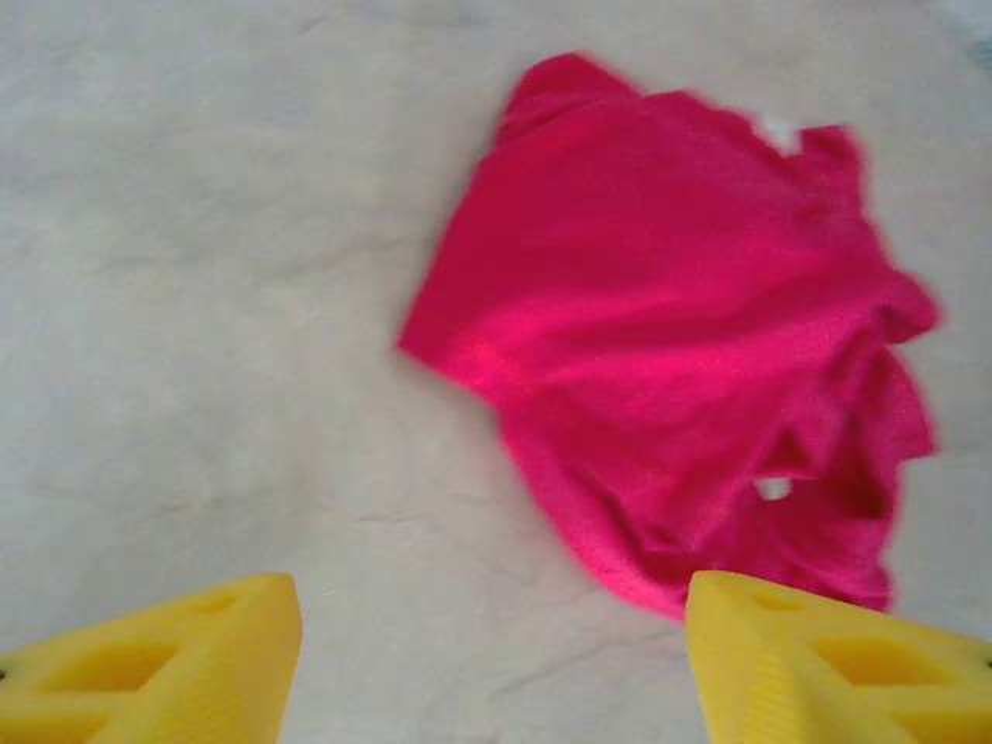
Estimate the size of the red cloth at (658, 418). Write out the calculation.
Physical size ~ 22.9 cm
Endpoints: (611, 587), (743, 117)
Apparent size = sqrt((743 - 611)**2 + (587 - 117)**2) = 488 px
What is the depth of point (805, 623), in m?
0.072
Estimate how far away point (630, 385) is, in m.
0.238
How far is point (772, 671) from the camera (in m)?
0.067
